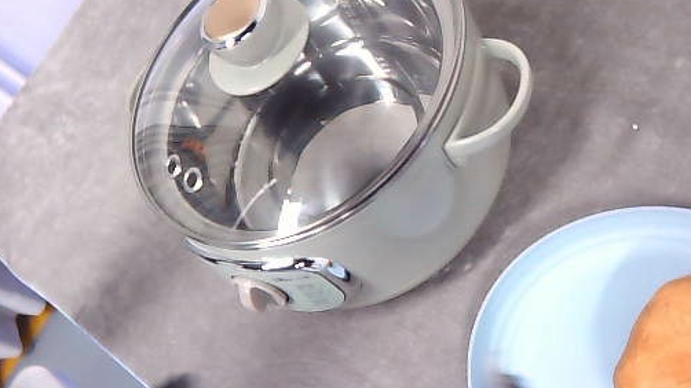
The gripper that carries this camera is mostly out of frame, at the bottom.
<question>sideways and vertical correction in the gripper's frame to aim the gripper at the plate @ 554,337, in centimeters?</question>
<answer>Right: 13.5 cm, down: 11.5 cm.</answer>
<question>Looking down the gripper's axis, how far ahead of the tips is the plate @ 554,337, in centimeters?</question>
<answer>Roughly 23.9 cm.</answer>
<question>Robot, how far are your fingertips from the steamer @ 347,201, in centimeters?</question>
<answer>Roughly 21.9 cm.</answer>
